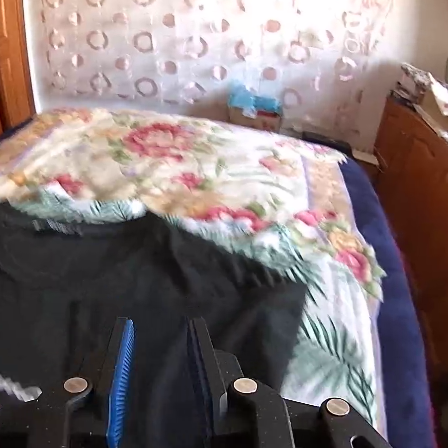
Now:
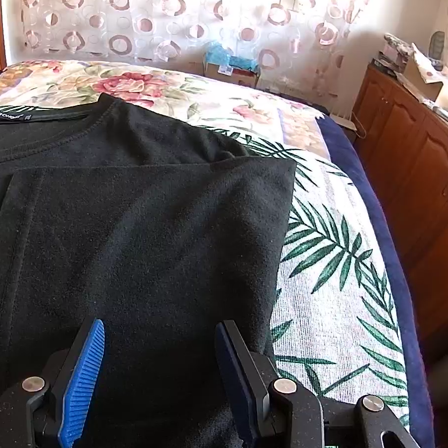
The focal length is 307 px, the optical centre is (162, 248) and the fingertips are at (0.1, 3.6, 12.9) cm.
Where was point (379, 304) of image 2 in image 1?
[365, 402]
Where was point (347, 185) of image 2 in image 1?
[353, 291]
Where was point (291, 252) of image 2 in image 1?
[297, 368]
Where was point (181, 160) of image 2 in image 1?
[217, 290]
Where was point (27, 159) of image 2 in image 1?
[88, 284]
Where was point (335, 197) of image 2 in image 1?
[341, 307]
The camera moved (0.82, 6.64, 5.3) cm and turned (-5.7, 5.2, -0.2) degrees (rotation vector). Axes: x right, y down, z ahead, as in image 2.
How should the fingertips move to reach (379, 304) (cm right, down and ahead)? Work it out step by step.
Same point in image 1: (365, 402)
Lens distortion: too large to triangulate
Depth by eye ~ 14.3 cm
Right of the camera ~ 12.6 cm
Down from the camera ~ 3.2 cm
Offset = (right, down, depth) - fingertips = (12.6, 3.2, 14.3) - (0.1, 3.6, 12.9) = (12.5, -0.4, 1.4) cm
Between the fingers? no
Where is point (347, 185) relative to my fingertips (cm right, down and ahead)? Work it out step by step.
Same point in image 1: (353, 291)
Lens distortion: too large to triangulate
Depth by eye ~ 21.2 cm
Right of the camera ~ 15.0 cm
Down from the camera ~ -5.1 cm
Offset = (right, down, depth) - fingertips = (15.0, -5.1, 21.2) - (0.1, 3.6, 12.9) = (14.9, -8.7, 8.3) cm
Between the fingers? no
